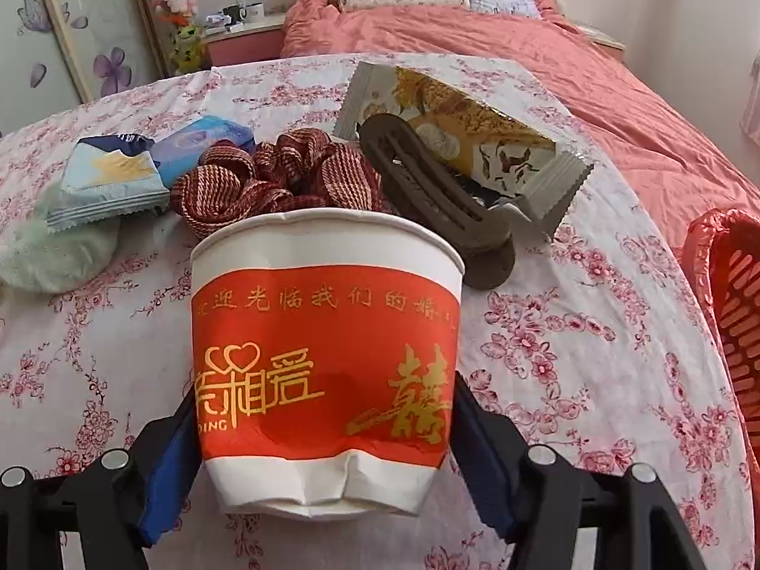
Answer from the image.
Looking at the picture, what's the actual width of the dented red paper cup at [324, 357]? approximately 7.0 centimetres
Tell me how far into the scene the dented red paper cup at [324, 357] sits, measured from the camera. approximately 9.3 centimetres
